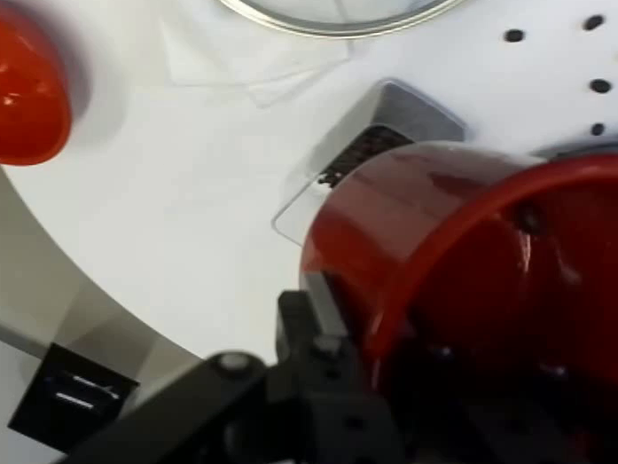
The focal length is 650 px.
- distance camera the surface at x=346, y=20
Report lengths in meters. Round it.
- The camera is 0.45 m from the surface at x=346, y=20.
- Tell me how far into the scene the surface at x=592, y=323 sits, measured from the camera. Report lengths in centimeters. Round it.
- Maybe 20 cm.
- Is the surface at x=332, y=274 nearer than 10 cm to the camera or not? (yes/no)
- No
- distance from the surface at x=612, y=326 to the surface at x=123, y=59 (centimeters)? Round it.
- Roughly 43 cm in a straight line.
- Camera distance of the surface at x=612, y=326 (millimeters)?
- Roughly 195 mm.
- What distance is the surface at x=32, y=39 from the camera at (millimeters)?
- Approximately 468 mm.
